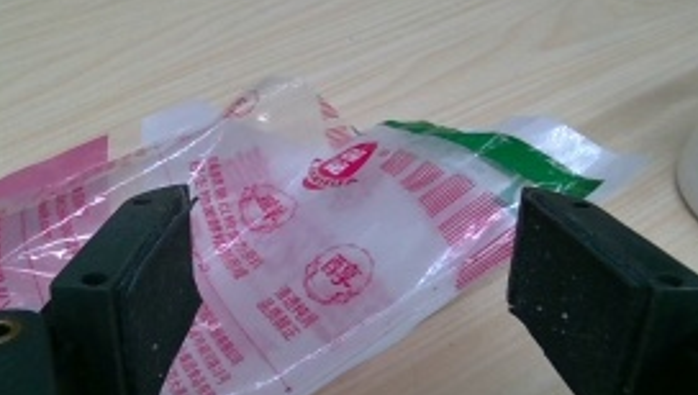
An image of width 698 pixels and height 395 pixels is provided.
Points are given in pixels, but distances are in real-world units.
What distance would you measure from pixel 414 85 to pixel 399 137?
0.302 ft

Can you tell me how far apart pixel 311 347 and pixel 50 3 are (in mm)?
301

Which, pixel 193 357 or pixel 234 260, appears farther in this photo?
pixel 234 260

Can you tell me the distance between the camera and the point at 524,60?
29.7cm

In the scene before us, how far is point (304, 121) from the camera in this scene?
0.665 ft

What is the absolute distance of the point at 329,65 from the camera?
0.954ft

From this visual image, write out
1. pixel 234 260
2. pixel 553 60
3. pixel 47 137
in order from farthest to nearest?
pixel 553 60
pixel 47 137
pixel 234 260

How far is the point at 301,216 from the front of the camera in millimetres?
177

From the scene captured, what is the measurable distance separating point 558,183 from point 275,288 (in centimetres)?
8.4

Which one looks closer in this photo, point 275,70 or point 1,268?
point 1,268

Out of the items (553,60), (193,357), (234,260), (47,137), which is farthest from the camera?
(553,60)

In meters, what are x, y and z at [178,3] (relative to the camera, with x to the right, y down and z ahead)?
(-0.102, -0.115, 0.331)

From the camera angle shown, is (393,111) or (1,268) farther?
(393,111)

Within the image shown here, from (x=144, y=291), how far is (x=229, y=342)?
70 mm

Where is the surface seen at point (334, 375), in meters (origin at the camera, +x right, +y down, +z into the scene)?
(-0.004, 0.043, 0.131)

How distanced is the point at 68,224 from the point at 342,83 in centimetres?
16.1

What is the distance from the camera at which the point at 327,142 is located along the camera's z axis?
0.670ft

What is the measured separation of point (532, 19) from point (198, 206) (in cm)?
23.7

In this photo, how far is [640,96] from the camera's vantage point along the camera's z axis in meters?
0.278

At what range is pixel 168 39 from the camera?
305 millimetres

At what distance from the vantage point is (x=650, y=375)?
0.069 metres

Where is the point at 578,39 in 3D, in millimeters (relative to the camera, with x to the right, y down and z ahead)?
(123, -84, 311)

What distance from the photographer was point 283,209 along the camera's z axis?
7.11 inches
